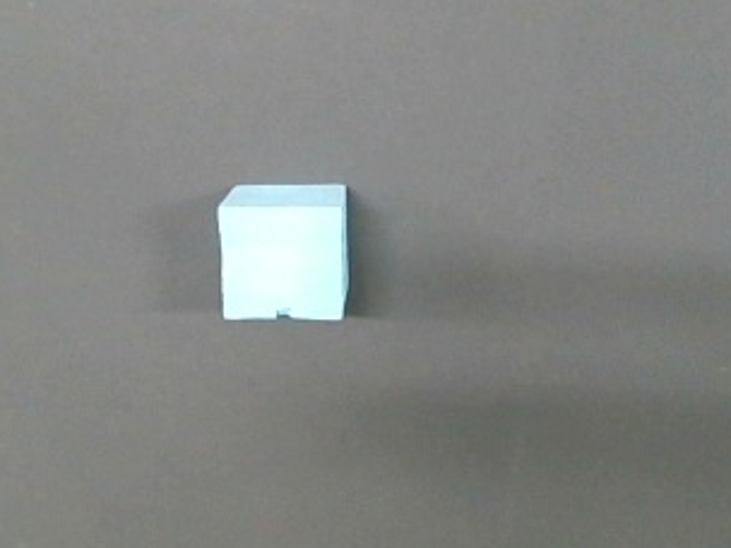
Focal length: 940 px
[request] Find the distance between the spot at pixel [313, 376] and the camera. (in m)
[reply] about 0.541 m
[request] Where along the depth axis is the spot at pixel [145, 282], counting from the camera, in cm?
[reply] about 52.7 cm
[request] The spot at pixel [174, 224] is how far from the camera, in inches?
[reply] about 20.4 in
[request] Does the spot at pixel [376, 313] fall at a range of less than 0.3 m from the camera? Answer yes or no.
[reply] no
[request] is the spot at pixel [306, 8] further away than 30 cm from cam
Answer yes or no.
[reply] yes
